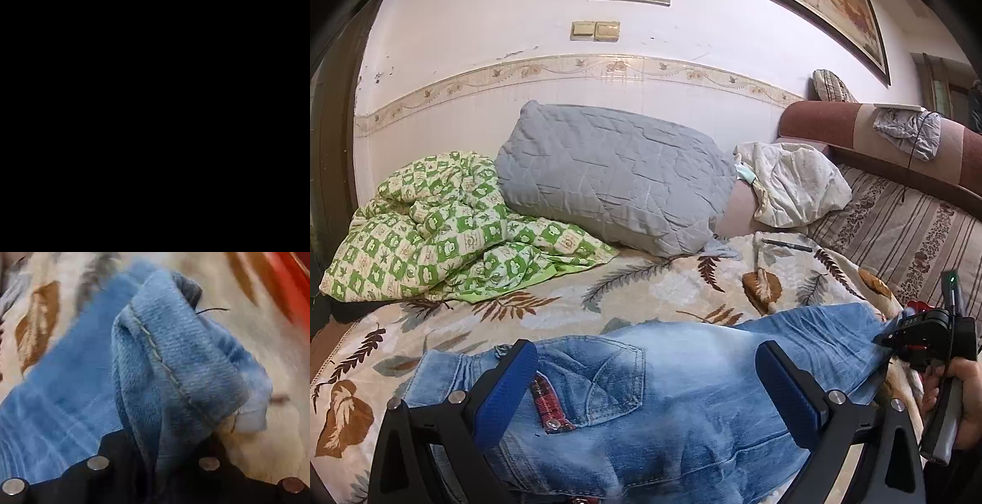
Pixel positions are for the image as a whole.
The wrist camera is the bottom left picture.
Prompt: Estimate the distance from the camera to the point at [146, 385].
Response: 9.2 cm.

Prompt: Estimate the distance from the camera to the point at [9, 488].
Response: 7.0 cm.

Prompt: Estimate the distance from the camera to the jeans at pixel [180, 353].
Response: 8.6 cm.

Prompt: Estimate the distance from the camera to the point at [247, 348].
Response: 14.2 cm.

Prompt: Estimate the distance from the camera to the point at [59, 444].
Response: 15.0 cm.

